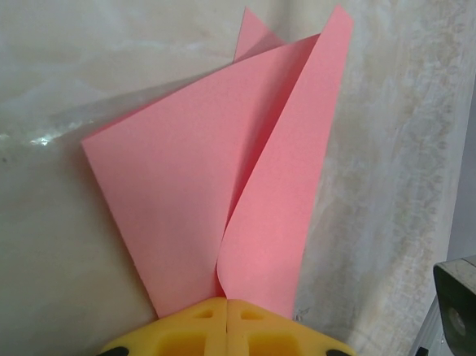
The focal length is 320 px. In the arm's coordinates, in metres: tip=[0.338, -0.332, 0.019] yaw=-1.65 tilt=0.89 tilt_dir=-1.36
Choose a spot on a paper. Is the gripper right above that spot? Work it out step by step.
Paper: pixel (214, 179)
Spot straight below the gripper: (216, 309)
Gap right in the image ≈ -0.004 m
Gap up in the image ≈ 0.041 m
Image right, in the arm's axes = (cos(yaw), sin(yaw)) = (cos(-1.65), sin(-1.65)) = (-0.079, -0.997)
Image up, in the arm's axes = (-sin(yaw), cos(yaw)) = (0.997, -0.079)
Move = gap right × image right + gap up × image up = -0.004 × (-0.079, -0.997) + 0.041 × (0.997, -0.079) = (0.041, 0.001) m
Goal = tip + move = (0.338, -0.332) + (0.041, 0.001) = (0.379, -0.331) m
Length of the move = √(0.041² + 0.001²) = 0.041 m
Lined up (within 0.02 m)? 0.041 ≥ 0.02, so no
